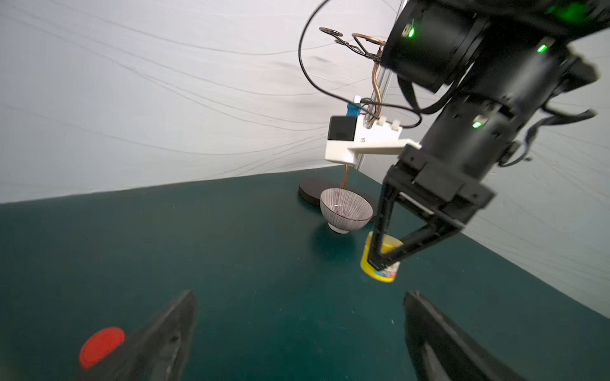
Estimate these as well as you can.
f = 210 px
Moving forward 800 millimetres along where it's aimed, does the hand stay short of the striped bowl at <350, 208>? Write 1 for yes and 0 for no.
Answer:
0
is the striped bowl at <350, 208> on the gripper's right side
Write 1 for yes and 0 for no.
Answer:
1
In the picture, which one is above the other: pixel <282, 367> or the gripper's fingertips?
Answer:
the gripper's fingertips
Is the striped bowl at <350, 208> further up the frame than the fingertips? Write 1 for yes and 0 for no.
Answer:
1
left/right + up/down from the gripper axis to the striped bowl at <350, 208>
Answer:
right by 107 millimetres and down by 170 millimetres
